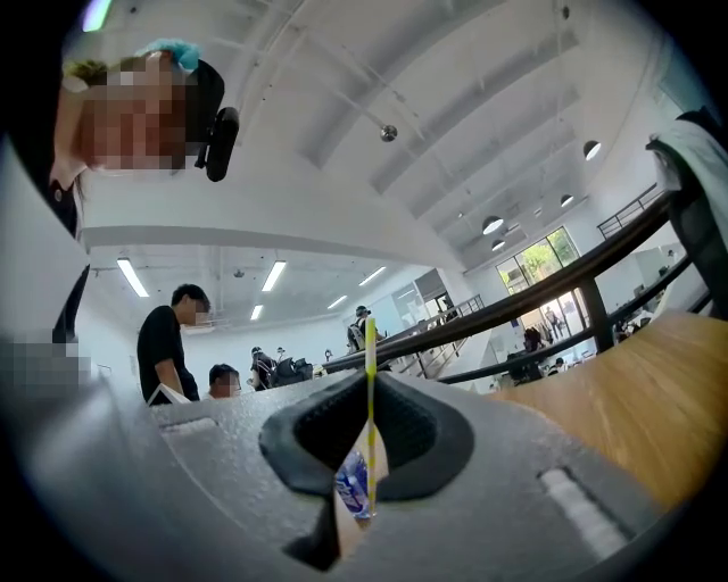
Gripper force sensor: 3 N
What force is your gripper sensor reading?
3 N
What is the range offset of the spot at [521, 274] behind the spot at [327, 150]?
268 centimetres
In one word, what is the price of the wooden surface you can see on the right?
Unknown
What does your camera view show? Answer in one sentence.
A fisheye view past a dark gripper, with a thin yellow stick between its jaws, shows a bright white room with people, a wooden surface and a high ceiling with lamps.
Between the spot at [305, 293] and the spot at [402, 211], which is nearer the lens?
the spot at [402, 211]
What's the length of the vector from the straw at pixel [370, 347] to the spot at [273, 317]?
647 centimetres
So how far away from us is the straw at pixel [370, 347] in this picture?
10 centimetres
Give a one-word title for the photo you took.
Workspace
